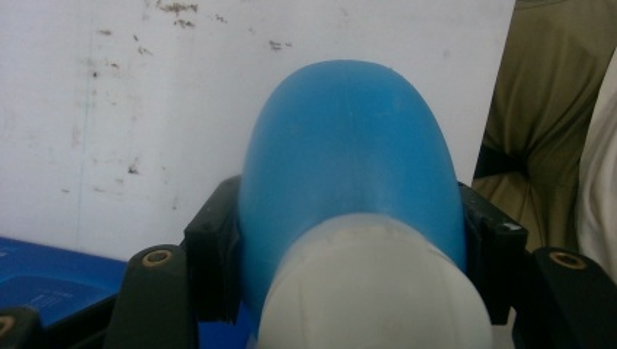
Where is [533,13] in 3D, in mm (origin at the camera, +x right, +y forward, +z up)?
(237, 331, 171)

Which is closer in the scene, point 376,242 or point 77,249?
point 376,242

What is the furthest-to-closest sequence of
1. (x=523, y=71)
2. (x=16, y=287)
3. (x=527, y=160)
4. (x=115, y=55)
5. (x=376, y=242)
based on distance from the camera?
(x=527, y=160)
(x=523, y=71)
(x=115, y=55)
(x=16, y=287)
(x=376, y=242)

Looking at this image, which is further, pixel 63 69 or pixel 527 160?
pixel 527 160

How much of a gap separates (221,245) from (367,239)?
35 mm

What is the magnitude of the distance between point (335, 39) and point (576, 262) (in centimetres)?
20.2

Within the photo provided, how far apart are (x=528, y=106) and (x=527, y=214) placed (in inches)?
5.00

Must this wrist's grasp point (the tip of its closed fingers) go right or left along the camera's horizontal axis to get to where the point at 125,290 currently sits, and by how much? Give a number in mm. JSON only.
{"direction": "left", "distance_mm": 45}

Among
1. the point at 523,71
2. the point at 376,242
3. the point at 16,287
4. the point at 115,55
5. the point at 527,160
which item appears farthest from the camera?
the point at 527,160

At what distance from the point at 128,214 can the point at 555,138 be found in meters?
0.445

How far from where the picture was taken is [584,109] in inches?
13.07

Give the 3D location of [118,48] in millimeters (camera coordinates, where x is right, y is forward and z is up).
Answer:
(-141, 233, 94)

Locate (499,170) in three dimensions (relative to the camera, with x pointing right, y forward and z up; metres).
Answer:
(0.259, 0.425, 0.005)

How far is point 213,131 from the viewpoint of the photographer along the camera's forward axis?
0.238m

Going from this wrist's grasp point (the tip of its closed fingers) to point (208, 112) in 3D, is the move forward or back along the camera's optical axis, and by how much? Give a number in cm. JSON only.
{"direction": "forward", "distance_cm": 12.3}

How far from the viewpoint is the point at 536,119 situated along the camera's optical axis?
1.175ft

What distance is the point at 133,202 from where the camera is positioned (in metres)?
0.247

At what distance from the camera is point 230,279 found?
8.0 centimetres

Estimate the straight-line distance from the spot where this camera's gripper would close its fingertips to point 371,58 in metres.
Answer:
0.153

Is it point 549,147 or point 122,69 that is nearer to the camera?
point 122,69

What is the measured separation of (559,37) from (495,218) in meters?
0.358

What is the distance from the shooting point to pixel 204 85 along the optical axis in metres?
0.235

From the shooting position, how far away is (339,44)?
22.9cm

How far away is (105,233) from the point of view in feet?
0.821

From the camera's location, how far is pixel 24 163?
0.246 meters

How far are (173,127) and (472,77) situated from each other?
22.5cm

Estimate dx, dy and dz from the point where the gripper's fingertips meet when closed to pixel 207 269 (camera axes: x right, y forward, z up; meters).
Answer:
(-0.034, -0.039, -0.015)
